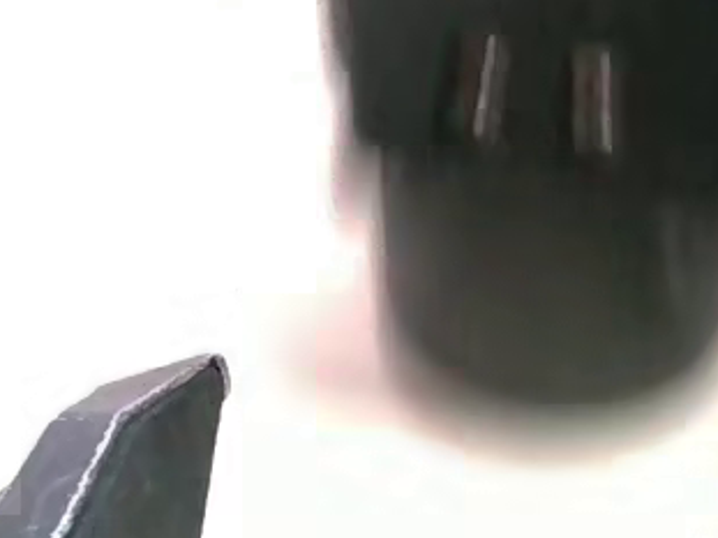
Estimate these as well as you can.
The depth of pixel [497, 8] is 0.070 metres.
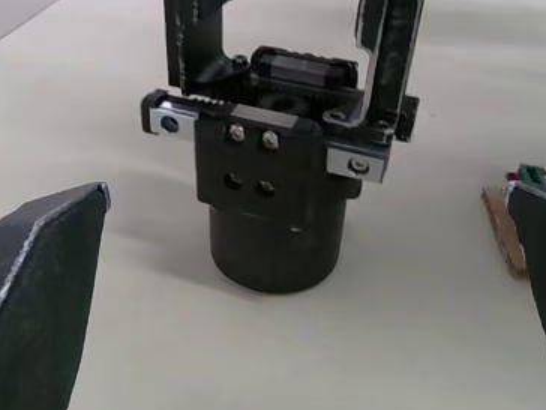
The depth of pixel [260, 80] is 0.192 metres.
